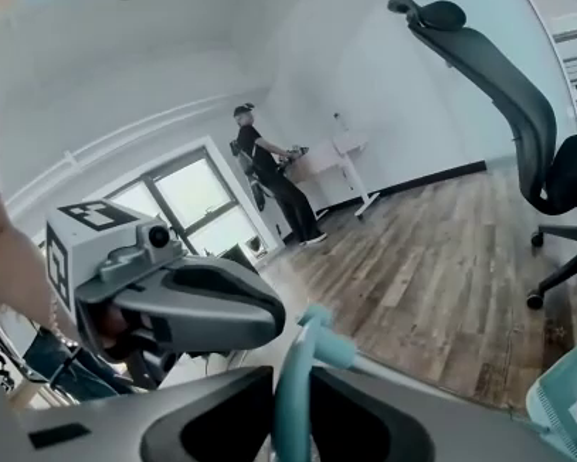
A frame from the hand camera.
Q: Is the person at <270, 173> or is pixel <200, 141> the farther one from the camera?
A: Pixel <200, 141>
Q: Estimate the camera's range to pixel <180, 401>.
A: 0.06 m
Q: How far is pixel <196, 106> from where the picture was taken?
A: 2.29 m
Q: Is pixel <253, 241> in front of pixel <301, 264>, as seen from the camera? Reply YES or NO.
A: NO
